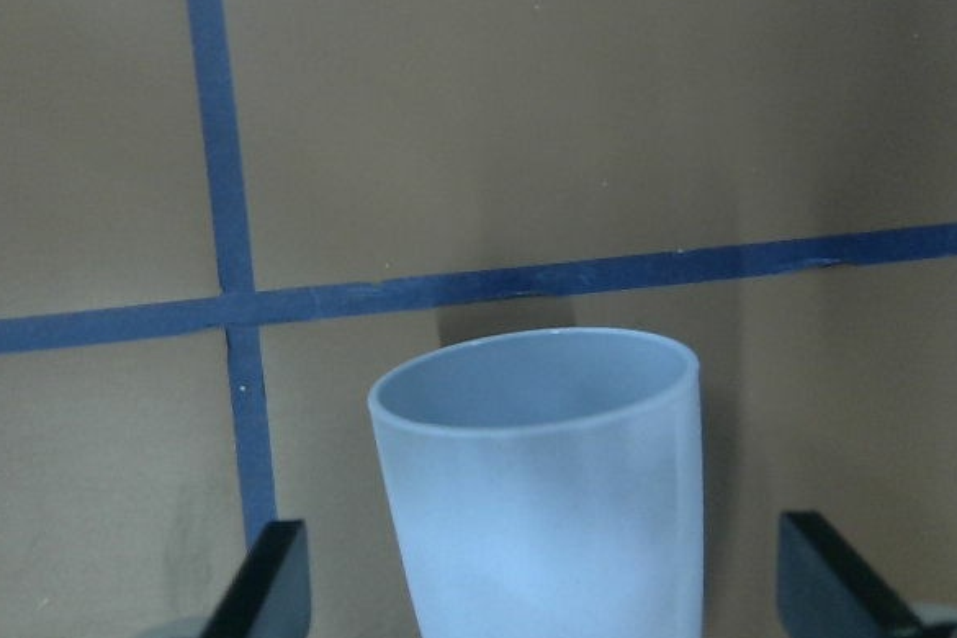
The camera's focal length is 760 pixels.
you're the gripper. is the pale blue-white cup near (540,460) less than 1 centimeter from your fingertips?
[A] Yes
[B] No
[B] No
